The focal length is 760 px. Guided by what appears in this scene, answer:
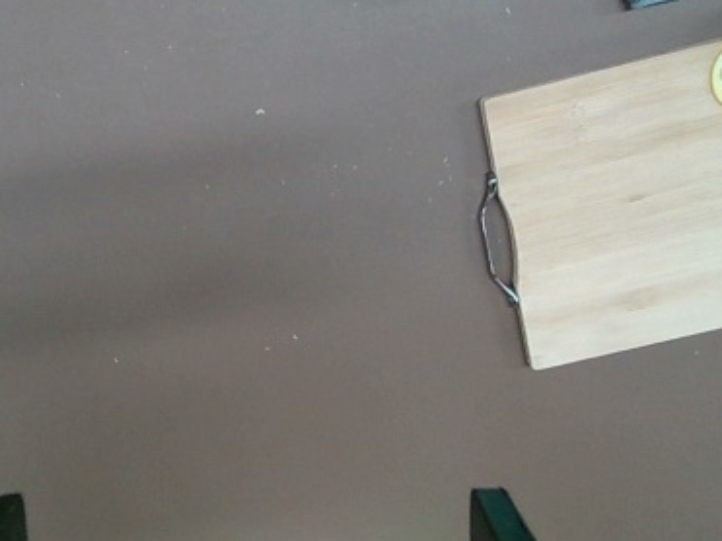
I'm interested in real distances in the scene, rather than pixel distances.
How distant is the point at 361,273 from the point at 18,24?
0.334 meters

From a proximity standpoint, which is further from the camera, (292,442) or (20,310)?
(292,442)

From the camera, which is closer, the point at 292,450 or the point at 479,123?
the point at 479,123

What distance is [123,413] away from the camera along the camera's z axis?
65.8cm

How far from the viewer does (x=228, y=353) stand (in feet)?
2.124

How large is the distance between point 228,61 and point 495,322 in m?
0.310

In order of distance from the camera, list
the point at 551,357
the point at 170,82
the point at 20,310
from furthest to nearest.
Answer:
the point at 551,357 → the point at 20,310 → the point at 170,82

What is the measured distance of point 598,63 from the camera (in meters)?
0.592

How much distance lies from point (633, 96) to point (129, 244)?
0.419m

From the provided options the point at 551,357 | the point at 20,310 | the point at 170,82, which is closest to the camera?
the point at 170,82

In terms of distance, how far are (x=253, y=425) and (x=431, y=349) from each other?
17.0 cm

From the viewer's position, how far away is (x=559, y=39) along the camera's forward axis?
0.584 meters

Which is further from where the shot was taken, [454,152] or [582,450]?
[582,450]

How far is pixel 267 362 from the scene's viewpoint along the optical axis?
2.141 feet

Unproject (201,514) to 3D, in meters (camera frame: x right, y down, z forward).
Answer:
(-0.148, 0.225, 0.697)

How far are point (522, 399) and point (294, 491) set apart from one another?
0.221m

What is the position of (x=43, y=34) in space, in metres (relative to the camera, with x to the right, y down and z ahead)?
(-0.243, -0.181, 0.550)

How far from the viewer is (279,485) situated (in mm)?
693

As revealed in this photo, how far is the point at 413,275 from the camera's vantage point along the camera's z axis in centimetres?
63.6

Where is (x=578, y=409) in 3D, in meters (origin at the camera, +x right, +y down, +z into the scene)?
(0.191, 0.122, 0.689)

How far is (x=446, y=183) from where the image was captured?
61.4 centimetres

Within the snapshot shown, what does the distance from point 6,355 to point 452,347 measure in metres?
0.385

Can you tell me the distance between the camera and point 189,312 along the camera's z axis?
2.073 feet
